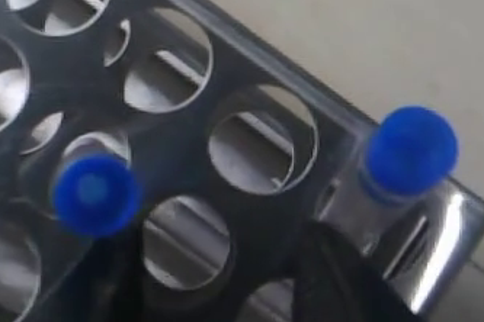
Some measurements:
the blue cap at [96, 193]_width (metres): 0.012
